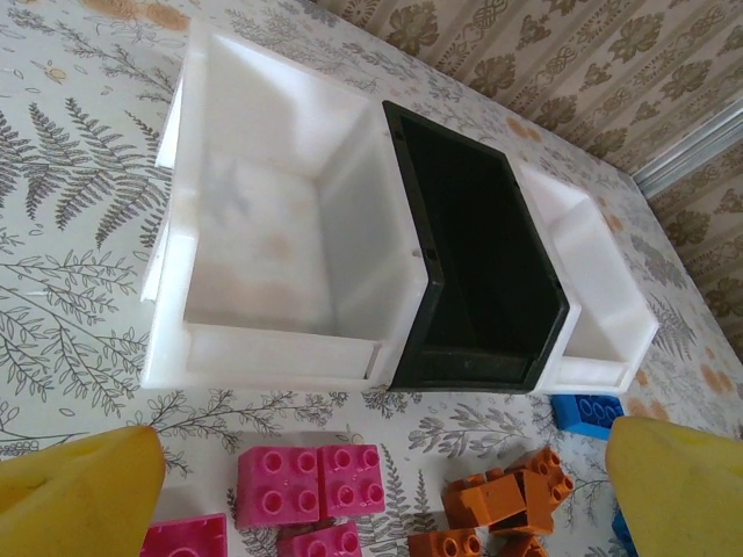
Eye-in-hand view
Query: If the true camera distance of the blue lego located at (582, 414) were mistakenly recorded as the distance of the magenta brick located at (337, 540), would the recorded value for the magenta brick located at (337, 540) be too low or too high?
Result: too high
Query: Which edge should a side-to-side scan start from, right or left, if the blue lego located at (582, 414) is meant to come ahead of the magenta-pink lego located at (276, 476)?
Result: right
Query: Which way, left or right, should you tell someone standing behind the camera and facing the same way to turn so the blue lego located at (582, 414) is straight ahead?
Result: right
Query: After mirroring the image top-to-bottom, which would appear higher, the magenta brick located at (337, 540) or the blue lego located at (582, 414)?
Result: the magenta brick
